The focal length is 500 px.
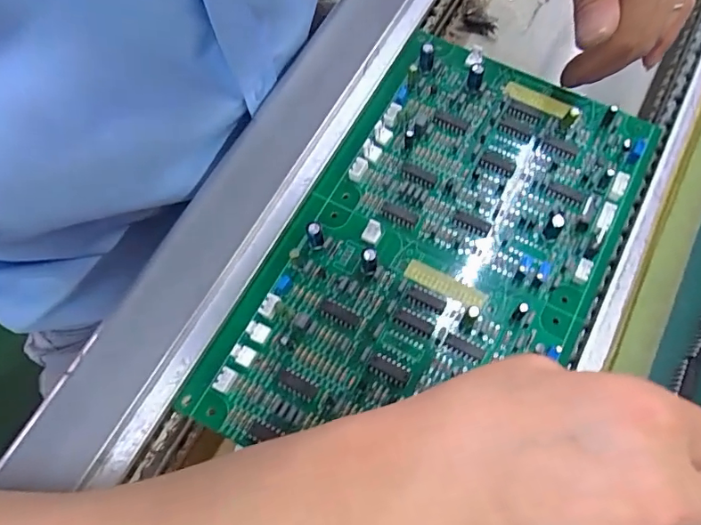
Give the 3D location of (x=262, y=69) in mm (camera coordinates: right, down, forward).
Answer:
(-45, -99, 267)

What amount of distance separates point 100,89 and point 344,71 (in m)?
0.12

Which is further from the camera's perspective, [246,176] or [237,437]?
[246,176]

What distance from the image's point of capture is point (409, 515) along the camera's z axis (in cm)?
12.7

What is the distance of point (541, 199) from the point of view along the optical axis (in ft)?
0.83

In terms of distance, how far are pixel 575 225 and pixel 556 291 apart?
1.43 inches

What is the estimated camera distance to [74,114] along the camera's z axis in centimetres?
19.6

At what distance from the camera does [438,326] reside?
23.0 centimetres

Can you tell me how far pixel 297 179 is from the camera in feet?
0.84

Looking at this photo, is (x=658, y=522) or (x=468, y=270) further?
(x=468, y=270)

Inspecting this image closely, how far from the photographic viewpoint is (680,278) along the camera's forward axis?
0.22m

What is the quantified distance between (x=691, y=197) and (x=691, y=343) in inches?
3.00

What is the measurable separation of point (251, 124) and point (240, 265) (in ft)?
0.26

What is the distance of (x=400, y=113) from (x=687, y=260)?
16.0 cm

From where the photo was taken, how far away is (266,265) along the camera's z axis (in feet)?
0.81

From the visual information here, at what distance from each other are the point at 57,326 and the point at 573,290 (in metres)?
0.34

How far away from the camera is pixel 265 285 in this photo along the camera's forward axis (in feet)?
0.80

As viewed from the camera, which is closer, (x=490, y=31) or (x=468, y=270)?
(x=468, y=270)

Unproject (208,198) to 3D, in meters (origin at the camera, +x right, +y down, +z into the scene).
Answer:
(-0.069, -0.031, 0.252)

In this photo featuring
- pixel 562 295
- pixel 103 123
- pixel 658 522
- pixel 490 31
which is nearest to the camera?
pixel 658 522

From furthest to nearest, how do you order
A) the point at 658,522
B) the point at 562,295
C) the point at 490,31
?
the point at 490,31, the point at 562,295, the point at 658,522

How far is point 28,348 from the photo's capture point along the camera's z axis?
471 millimetres

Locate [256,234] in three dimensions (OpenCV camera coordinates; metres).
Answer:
(-0.045, -0.013, 0.247)
